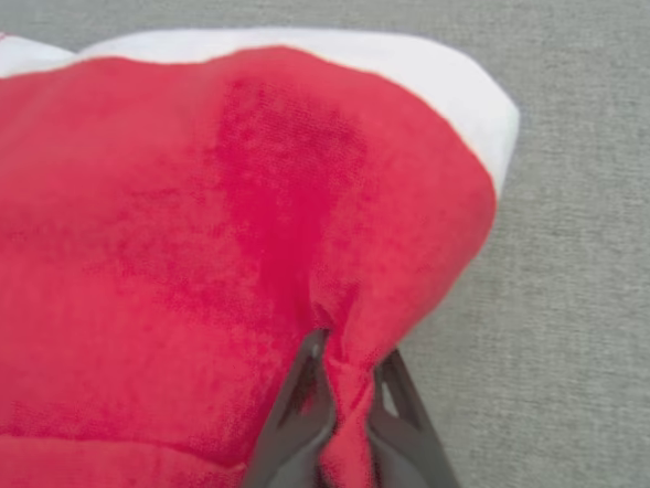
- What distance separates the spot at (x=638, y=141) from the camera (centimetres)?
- Close to 17.1 cm.
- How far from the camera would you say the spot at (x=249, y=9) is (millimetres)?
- 216 mm or so.
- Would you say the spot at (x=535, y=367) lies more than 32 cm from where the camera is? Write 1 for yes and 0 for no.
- 0
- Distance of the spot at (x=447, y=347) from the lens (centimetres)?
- That's 14.0 cm.
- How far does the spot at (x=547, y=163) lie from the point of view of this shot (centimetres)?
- Its depth is about 16.8 cm.
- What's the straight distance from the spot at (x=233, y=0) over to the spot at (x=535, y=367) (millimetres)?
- Just about 175 mm.
